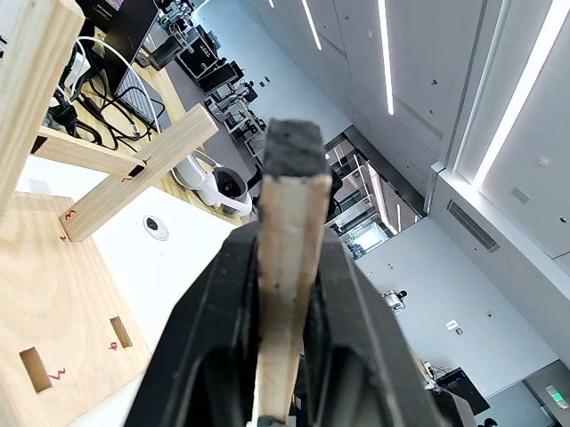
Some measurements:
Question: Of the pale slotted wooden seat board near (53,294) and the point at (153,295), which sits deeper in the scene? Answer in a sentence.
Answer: Checking the pale slotted wooden seat board near (53,294) against the point at (153,295), the farther from the camera turns out to be the point at (153,295).

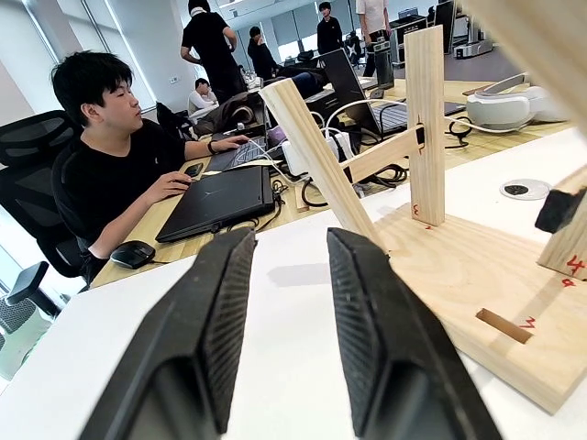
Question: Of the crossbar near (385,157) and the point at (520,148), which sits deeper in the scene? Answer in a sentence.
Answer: Checking the crossbar near (385,157) against the point at (520,148), the farther from the camera turns out to be the point at (520,148).

